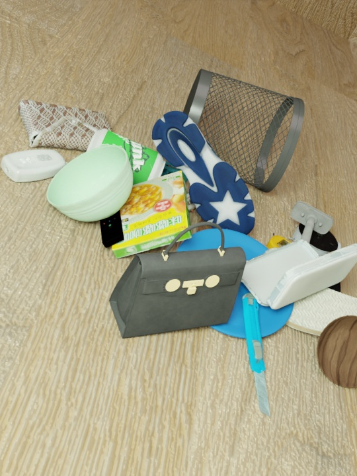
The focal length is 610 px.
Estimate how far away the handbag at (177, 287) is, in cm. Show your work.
Edges: (115, 285), (240, 285)
Physical size parallel to the image plane ≈ 18.0 cm
Size in the image = 240 − 115 = 125 px
Depth = focal length × physical size / size in the image = 610 × 18.0 / 125 = 87.8 cm
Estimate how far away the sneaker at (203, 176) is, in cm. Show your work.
Edges: (159, 118), (247, 234)
Physical size parallel to the image plane ≈ 28.1 cm
Size in the image = √((247 − 159)² + (234 − 118)²) = 146 px
Depth = focal length × physical size / size in the image = 610 × 28.1 / 146 = 117.4 cm
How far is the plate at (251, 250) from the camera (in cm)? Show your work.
Edges: (213, 228), (261, 335)
Physical size parallel to the image plane ≈ 20.2 cm
Size in the image = √((261 − 213)² + (335 − 228)²) = 117 px
Depth = focal length × physical size / size in the image = 610 × 20.2 / 117 = 105.3 cm
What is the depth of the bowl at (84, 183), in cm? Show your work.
Edges: (48, 184), (133, 184)
Physical size parallel to the image plane ≈ 14.2 cm
Size in the image = 133 − 48 = 85 px
Depth = focal length × physical size / size in the image = 610 × 14.2 / 85 = 101.9 cm
